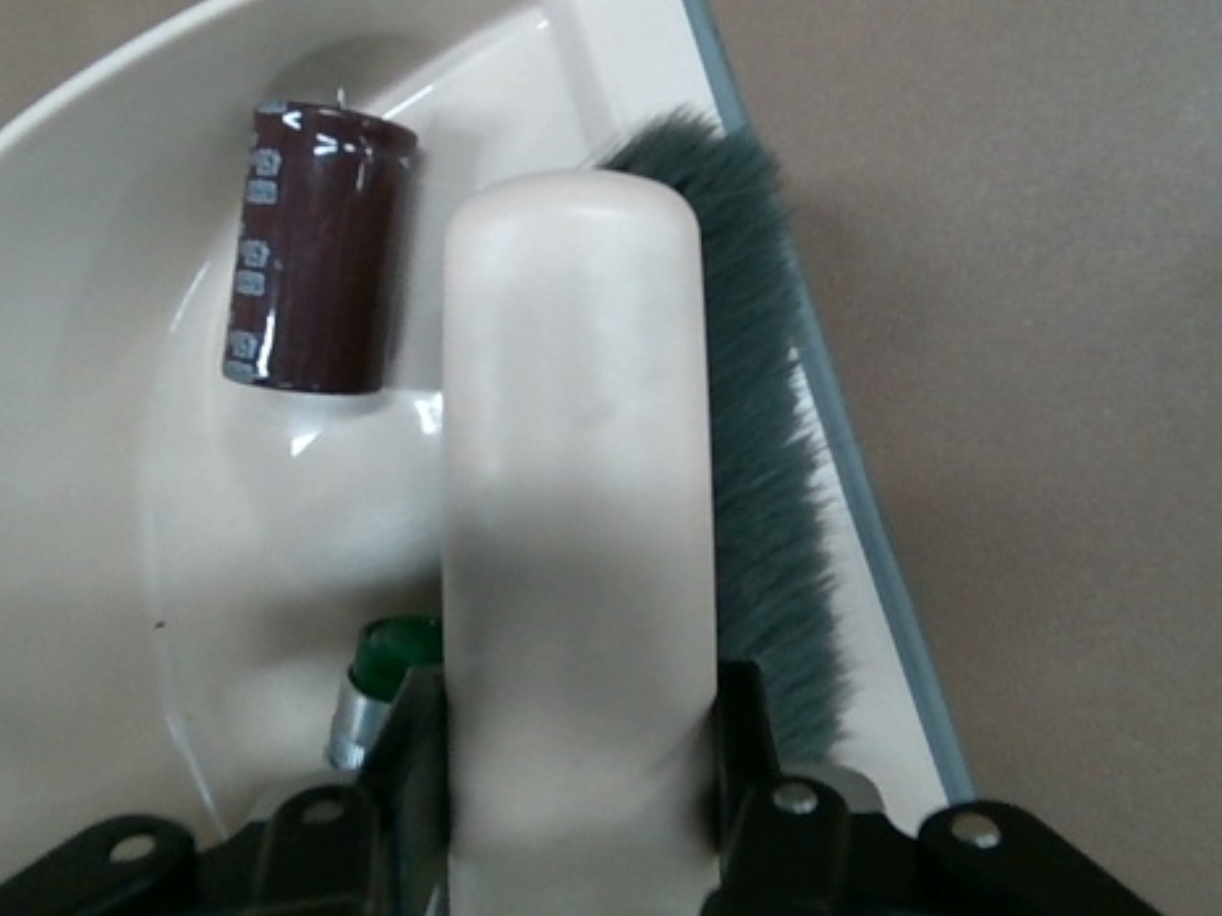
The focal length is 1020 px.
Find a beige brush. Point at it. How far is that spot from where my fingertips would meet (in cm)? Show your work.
Where the fingertips would meet: at (583, 715), depth ≈ 16.4 cm
Beige brush: at (582, 498), depth ≈ 13.8 cm
Forward = object depth - fingertip depth = 13.8 - 16.4 = -2.6 cm
Right of the fingertips ≈ 0.2 cm
Down from the fingertips ≈ -3.9 cm
Total distance = √(forward² + right² + down²) = √((-2.6)² + 0.2² + (-3.9)²) = 4.7 cm
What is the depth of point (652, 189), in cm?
14.8
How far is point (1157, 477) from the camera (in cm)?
16.0
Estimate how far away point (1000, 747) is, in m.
0.168
